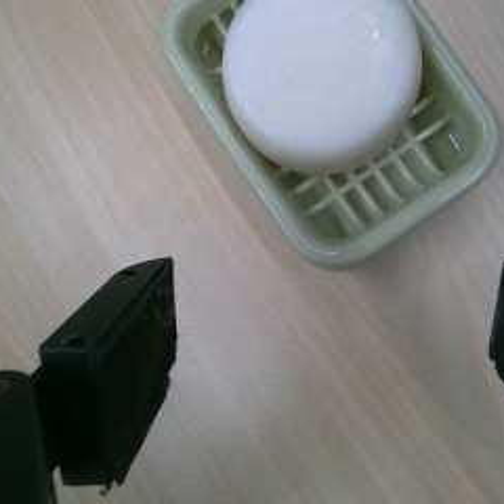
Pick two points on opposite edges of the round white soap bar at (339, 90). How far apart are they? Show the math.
Actual size: about 6.3 cm
Endpoints: (223, 90), (418, 90)
Size in the image = 418 - 223 = 195 px
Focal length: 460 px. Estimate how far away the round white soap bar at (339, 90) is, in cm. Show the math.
Depth = focal length * actual size / size in the image = 460 * 6.3 / 195 = 14.9 cm
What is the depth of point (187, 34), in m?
0.173
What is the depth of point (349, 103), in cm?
14.3
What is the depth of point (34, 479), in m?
0.047
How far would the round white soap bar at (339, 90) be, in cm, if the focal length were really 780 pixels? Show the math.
Depth = focal length * actual size / size in the image = 780 * 6.3 / 195 = 25.2 cm
